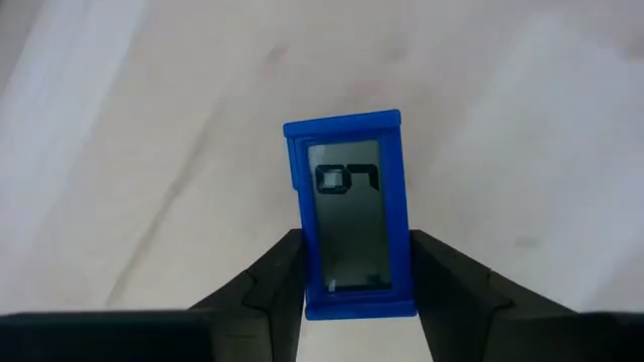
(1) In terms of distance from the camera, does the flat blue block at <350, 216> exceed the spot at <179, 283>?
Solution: Nope
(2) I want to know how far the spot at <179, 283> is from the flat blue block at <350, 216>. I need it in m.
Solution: 0.107 metres
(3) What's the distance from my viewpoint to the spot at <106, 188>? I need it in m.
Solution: 0.156 metres
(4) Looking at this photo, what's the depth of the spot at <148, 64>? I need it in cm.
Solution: 14.4 centimetres
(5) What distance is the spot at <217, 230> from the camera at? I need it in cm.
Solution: 15.3 centimetres
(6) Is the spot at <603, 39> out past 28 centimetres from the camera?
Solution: Nope
